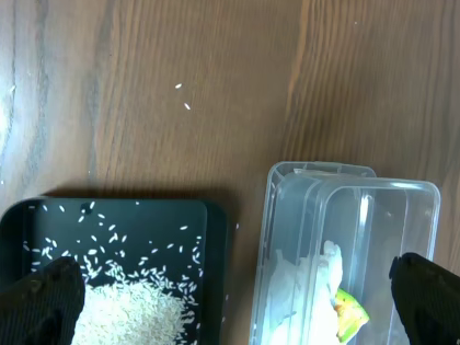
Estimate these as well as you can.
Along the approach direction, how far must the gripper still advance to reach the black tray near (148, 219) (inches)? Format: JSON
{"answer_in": 8.3}
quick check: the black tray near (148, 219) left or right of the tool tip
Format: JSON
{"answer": "left"}
